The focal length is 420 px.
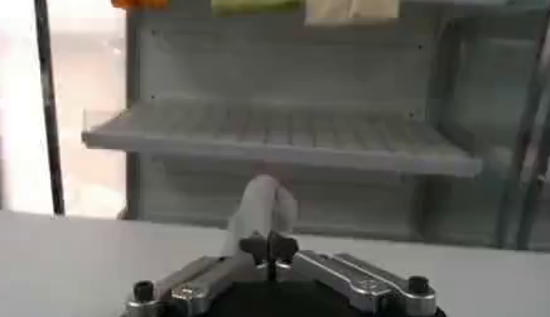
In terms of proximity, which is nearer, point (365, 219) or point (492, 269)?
point (492, 269)

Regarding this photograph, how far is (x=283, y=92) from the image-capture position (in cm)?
128.2

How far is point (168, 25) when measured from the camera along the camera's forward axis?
4.054 feet

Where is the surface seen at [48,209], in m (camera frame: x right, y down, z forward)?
(-0.939, 0.209, 1.684)

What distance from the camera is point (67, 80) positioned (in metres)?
1.52

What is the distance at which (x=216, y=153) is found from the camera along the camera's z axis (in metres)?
0.94

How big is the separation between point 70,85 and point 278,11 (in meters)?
1.02

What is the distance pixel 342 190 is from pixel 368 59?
1.317 ft

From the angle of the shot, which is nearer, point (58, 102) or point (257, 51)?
point (257, 51)

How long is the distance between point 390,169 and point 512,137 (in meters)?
0.24

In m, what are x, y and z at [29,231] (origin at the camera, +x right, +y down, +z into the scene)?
(-0.236, 0.070, 0.390)

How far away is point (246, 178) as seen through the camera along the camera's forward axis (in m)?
1.33

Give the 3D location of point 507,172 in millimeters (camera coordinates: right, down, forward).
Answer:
(467, 28, 856)

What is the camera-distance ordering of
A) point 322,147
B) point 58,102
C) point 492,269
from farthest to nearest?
1. point 58,102
2. point 322,147
3. point 492,269

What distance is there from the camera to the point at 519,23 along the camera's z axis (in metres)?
0.85

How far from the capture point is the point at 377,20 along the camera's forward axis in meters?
0.87

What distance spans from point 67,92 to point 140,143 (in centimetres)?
79.0

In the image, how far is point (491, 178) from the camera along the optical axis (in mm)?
914

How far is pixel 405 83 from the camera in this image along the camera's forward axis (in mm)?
1263

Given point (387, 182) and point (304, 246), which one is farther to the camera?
point (387, 182)

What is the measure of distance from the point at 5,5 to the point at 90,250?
5.000ft

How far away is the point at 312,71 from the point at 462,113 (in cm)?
43.2

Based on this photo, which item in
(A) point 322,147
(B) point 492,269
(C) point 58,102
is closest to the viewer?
(B) point 492,269
